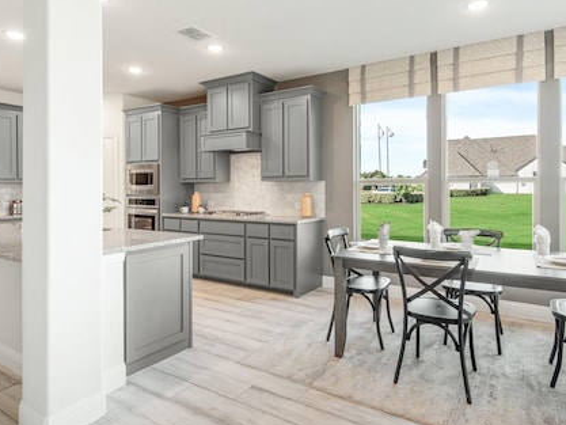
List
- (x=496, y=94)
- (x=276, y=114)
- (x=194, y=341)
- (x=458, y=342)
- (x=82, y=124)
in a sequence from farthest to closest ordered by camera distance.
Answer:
(x=276, y=114), (x=496, y=94), (x=194, y=341), (x=458, y=342), (x=82, y=124)

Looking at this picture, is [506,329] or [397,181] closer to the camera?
[506,329]

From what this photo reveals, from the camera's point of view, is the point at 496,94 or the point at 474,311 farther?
the point at 496,94

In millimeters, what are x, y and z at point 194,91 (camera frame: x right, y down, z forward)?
(-1372, -1882, 6016)

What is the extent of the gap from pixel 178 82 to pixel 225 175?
1477 millimetres

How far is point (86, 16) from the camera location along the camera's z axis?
6.61 ft

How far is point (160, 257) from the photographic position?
9.11 ft

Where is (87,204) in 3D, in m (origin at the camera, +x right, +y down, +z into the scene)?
(-1.03, -0.05, 2.06)

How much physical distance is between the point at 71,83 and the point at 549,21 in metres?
3.87

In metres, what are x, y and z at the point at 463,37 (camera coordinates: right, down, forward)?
(1.78, -1.73, 3.80)

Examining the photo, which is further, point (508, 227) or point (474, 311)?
point (508, 227)

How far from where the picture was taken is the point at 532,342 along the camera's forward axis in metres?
3.23

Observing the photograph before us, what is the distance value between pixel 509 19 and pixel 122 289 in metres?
3.84

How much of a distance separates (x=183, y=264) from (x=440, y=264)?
1861mm

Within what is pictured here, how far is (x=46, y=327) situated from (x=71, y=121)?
40.2 inches

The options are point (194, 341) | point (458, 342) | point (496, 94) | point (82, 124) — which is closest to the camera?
point (82, 124)

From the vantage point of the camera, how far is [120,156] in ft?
20.8

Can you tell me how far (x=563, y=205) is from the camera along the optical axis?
379cm

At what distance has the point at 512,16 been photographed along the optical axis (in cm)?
334

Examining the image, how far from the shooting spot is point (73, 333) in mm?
2038

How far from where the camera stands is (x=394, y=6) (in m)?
3.17

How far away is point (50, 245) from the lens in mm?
1894

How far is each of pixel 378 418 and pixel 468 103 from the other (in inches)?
136
